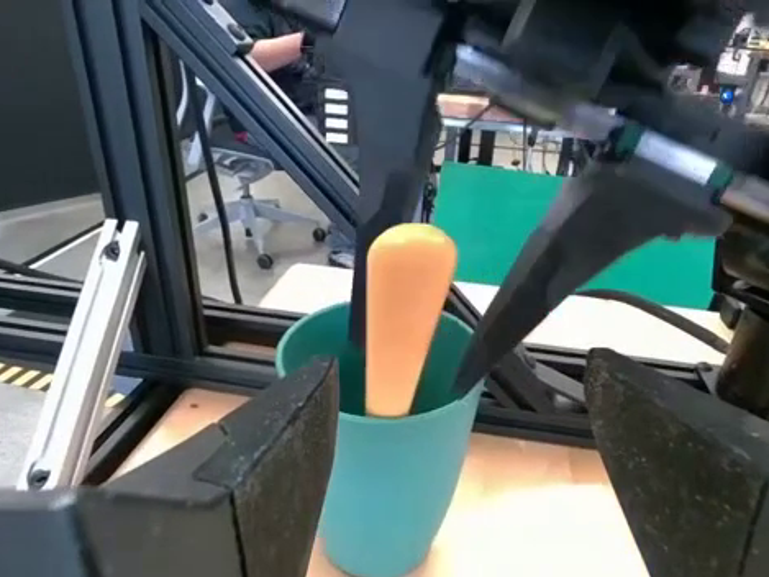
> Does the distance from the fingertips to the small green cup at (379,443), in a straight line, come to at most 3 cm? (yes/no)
No
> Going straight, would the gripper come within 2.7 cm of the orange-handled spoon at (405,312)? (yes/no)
Yes
